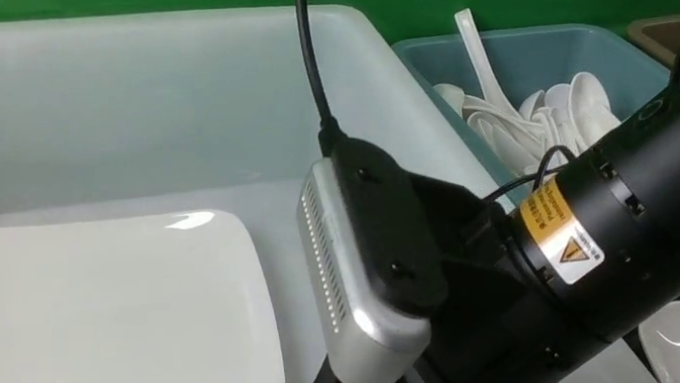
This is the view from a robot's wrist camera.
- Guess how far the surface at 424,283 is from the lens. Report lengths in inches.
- 11 in or so.
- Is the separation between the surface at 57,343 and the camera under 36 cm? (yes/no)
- no
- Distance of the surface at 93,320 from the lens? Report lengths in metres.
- Close to 0.61 m.
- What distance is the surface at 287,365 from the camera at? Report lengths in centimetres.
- About 59 cm from the camera.
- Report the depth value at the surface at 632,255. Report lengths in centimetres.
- 29 cm, roughly.
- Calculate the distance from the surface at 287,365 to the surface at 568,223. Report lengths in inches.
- Looks like 13 in.
